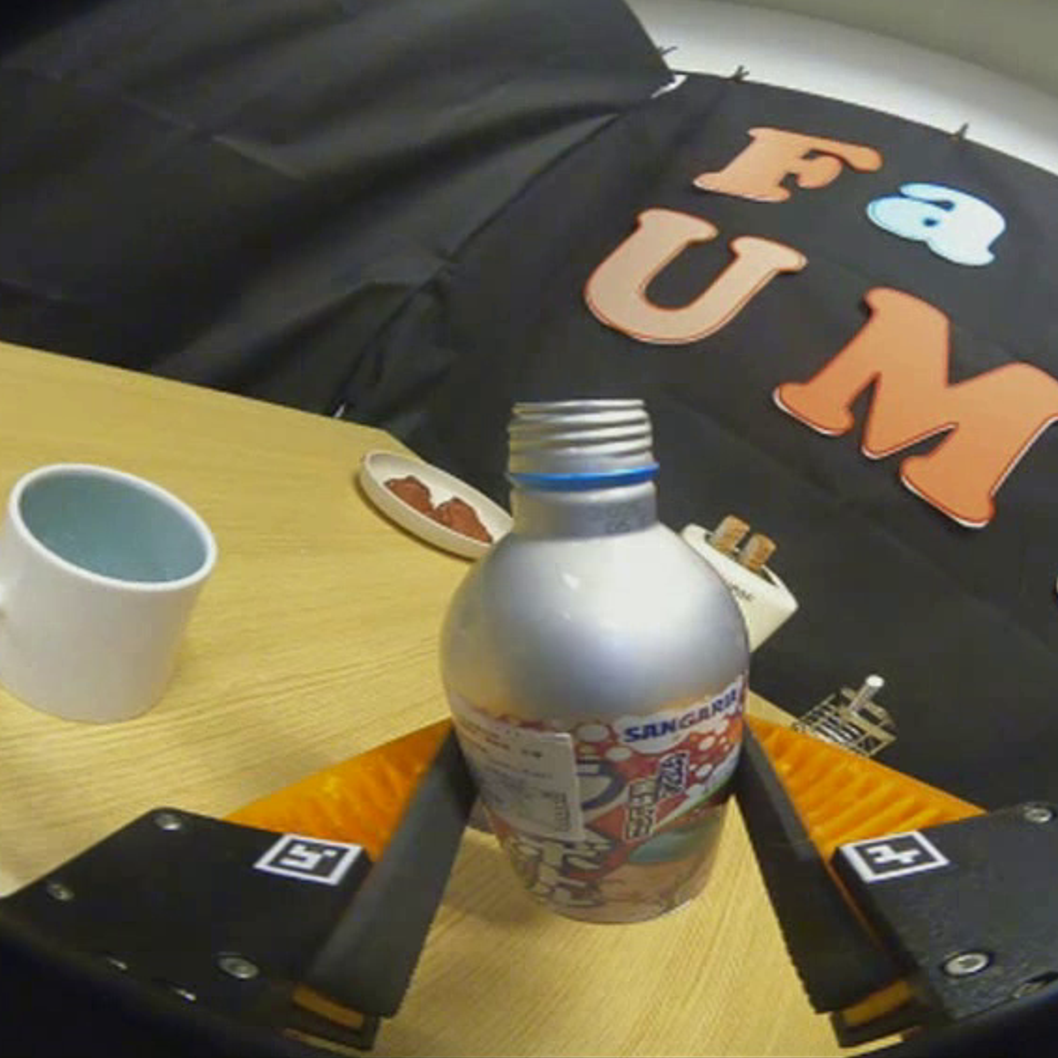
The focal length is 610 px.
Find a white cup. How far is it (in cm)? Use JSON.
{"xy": [94, 593], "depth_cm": 13.7}
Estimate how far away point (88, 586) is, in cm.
13.5
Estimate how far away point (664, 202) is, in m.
0.851
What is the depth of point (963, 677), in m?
0.676
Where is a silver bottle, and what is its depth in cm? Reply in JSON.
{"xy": [600, 638], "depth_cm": 9.8}
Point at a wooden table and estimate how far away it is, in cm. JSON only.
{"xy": [307, 657], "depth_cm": 31.6}
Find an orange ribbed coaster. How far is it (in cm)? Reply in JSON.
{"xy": [872, 778], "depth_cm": 10.0}
